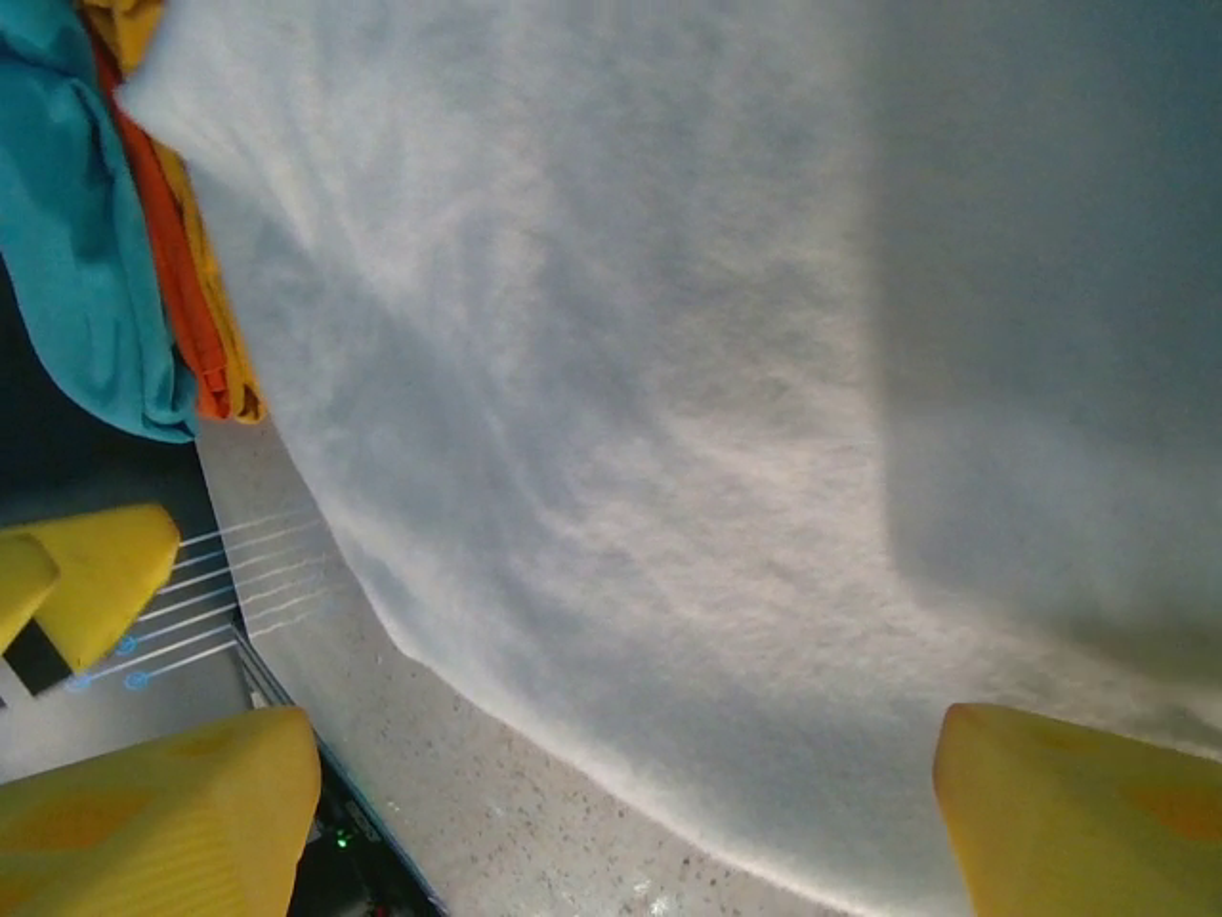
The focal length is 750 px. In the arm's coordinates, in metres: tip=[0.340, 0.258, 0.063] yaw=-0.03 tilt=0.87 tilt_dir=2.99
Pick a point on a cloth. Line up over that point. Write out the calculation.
Cloth: at (73, 239)
Where the gripper would land: (846, 609)
Gap right in the picture ≈ -0.352 m
Gap up in the picture ≈ 0.045 m
Picture right, in the arm's axes = (cos(yaw), sin(yaw)) = (cos(-0.03), sin(-0.03)) = (1.000, -0.030)
Picture up, in the arm's axes = (-sin(yaw), cos(yaw)) = (0.030, 1.000)
Move = gap right × picture right + gap up × picture up = -0.352 × (1.000, -0.030) + 0.045 × (0.030, 1.000) = (-0.351, 0.056) m
Goal = tip + move = (0.340, 0.258) + (-0.351, 0.056) = (-0.011, 0.314) m
Distance to move = √((-0.351)² + 0.056²) = 0.355 m
Lined up to begin with (within 0.02 m)? 0.355 ≥ 0.02, so no
